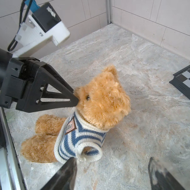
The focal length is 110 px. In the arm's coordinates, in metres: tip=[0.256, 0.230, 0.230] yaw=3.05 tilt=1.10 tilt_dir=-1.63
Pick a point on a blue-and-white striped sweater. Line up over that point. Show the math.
Blue-and-white striped sweater: at (77, 136)
Going straight down, the gripper lands at: (114, 178)
Offset right in the picture ≈ -0.064 m
Offset up in the picture ≈ 0.055 m
Picture right, in the arm's axes = (cos(yaw), sin(yaw)) = (cos(3.05), sin(3.05)) = (-0.996, 0.091)
Picture up, in the arm's axes = (-sin(yaw), cos(yaw)) = (-0.091, -0.996)
Move = offset right * picture right + offset up * picture up = -0.064 * (-0.996, 0.091) + 0.055 * (-0.091, -0.996) = (0.059, -0.061) m
Target = tip + move = (0.256, 0.230) + (0.059, -0.061) = (0.315, 0.169) m
Length of the move = sqrt(0.059^2 + (-0.061)^2) = 0.085 m
Lined up to begin with (within 0.02 m)? 0.085 >= 0.02, so no
